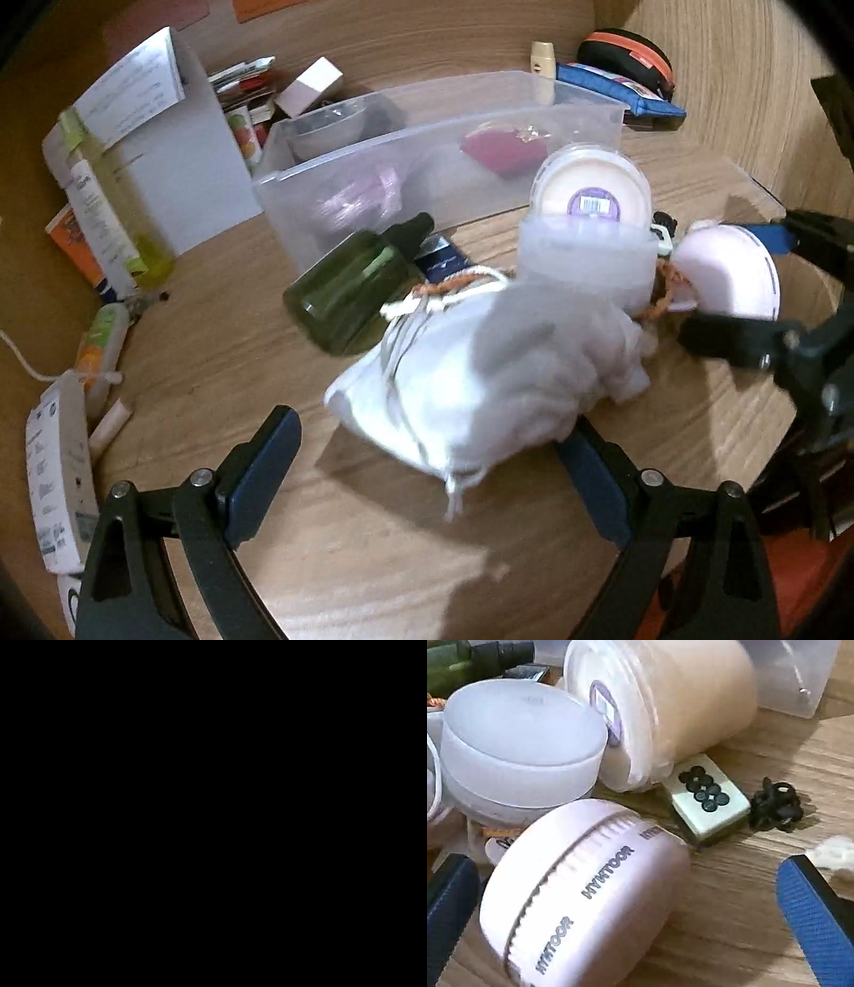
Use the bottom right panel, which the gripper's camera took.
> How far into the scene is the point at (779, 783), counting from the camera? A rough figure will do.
Approximately 6 in.
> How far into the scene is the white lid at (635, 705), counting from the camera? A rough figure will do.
Approximately 5 in.
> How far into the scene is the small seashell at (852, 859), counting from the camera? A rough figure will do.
Approximately 5 in.
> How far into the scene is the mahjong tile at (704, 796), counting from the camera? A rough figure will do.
Approximately 6 in.
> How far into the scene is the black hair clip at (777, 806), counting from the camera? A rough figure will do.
Approximately 6 in.
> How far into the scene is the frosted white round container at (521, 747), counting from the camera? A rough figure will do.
Approximately 5 in.
